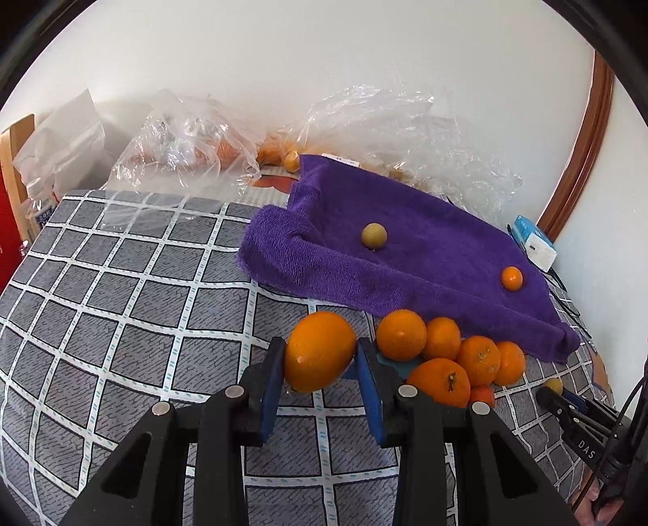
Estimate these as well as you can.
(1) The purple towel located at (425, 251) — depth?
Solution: 25.6 centimeters.
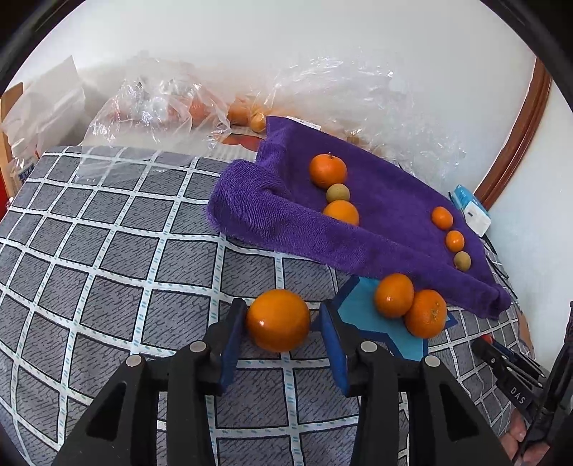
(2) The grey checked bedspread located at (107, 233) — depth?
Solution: 12.1 centimeters.
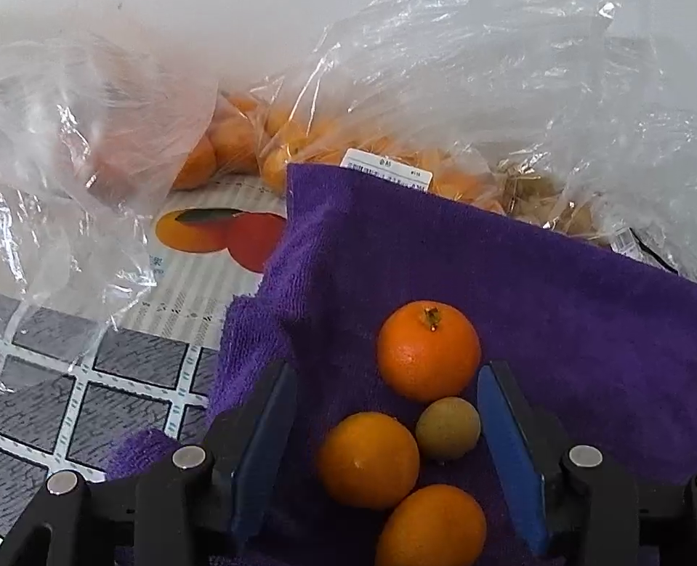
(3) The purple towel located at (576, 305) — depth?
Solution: 24.3 centimeters.
